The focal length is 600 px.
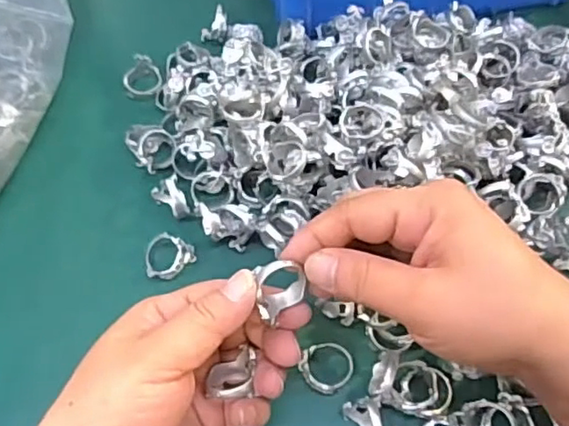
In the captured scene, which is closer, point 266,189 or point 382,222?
point 382,222

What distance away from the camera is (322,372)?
0.320 m

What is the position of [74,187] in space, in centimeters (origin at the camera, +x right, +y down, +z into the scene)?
(-13.6, -1.7, 38.7)

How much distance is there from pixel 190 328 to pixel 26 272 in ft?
0.539

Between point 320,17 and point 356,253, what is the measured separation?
232mm

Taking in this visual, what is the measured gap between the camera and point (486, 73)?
40.3 centimetres

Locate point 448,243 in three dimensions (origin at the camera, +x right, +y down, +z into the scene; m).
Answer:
(0.062, 0.012, 0.228)

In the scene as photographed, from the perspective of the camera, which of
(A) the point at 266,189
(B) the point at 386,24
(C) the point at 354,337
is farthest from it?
(B) the point at 386,24

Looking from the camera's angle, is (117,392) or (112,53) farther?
(112,53)

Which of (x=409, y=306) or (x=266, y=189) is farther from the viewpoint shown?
(x=266, y=189)

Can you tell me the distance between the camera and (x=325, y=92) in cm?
37.7

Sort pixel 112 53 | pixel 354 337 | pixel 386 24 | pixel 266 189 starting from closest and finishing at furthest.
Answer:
pixel 354 337 < pixel 266 189 < pixel 386 24 < pixel 112 53

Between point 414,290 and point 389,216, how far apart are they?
3.2 cm

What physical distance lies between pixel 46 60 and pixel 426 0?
273mm

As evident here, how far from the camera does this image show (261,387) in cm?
26.4

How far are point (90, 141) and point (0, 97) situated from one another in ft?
0.205

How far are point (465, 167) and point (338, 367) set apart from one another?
138 mm

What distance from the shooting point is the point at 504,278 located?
22.1cm

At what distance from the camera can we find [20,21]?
1.377ft

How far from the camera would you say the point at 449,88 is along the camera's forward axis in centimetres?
36.4

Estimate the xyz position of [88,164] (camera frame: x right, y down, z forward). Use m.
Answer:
(-0.129, -0.032, 0.394)

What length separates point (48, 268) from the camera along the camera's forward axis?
0.359 m

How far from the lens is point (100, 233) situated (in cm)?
36.8
